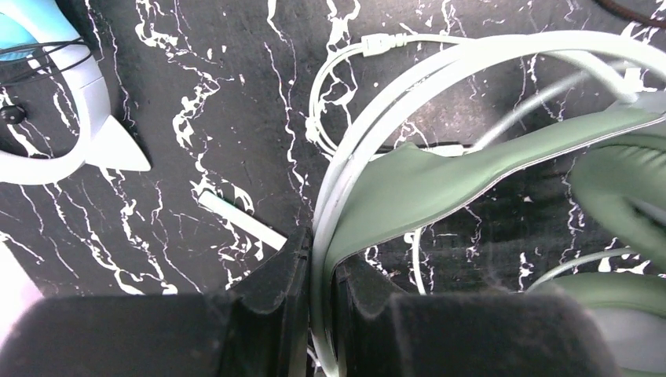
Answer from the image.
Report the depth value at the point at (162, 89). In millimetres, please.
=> 262 mm.
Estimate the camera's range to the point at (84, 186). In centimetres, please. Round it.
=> 31 cm.
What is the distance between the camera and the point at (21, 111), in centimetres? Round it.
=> 28 cm.
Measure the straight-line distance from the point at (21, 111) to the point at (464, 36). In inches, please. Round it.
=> 14 in.
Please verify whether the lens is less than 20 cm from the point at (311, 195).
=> No.
